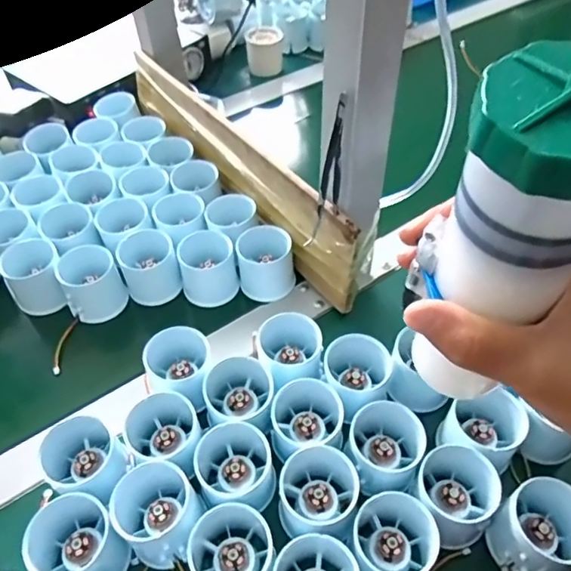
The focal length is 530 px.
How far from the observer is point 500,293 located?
222mm

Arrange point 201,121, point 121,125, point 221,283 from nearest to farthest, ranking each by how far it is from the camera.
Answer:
1. point 221,283
2. point 201,121
3. point 121,125

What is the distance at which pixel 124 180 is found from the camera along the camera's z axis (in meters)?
0.59

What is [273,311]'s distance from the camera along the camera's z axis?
51.9 cm

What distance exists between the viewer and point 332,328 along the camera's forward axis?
0.51m

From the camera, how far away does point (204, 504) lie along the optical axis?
361mm

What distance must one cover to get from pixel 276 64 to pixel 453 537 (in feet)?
2.23

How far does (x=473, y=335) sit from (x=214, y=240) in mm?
336

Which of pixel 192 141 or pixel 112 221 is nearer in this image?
pixel 112 221

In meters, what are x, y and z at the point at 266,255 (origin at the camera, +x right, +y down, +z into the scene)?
(-0.019, -0.029, 0.514)

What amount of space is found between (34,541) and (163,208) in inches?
12.60

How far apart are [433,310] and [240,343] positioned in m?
0.30

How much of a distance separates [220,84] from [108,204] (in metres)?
0.38

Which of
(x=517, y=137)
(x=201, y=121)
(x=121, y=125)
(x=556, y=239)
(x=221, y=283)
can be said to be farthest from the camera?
(x=121, y=125)

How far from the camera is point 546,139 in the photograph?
0.15 m

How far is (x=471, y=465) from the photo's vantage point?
0.37 metres

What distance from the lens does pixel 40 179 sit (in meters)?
0.58

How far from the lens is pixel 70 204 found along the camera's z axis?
21.76 inches

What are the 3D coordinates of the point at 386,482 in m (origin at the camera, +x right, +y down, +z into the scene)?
(0.070, 0.136, 0.368)

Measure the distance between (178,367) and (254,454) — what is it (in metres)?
0.09

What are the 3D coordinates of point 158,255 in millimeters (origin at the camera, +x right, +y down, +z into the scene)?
(-124, -29, 522)

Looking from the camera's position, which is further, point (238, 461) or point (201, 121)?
point (201, 121)

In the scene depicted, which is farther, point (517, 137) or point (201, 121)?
point (201, 121)
